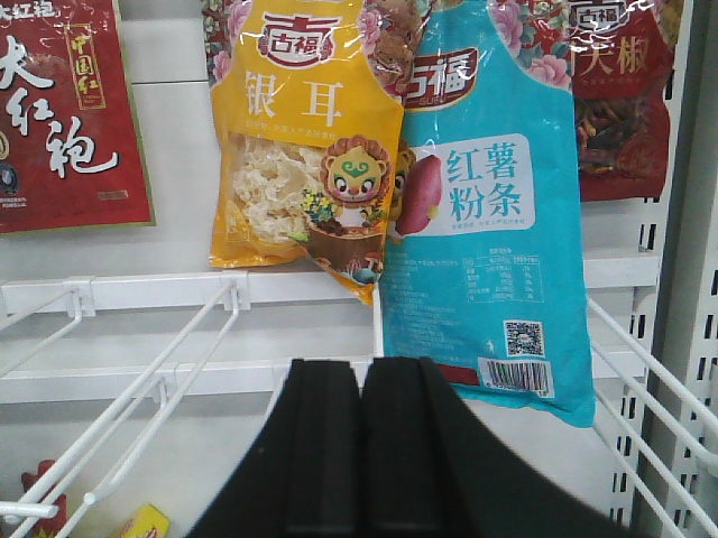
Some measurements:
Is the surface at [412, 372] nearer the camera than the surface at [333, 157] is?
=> yep
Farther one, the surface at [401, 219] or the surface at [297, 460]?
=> the surface at [401, 219]
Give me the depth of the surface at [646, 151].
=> 47 cm
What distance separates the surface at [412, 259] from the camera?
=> 46 cm
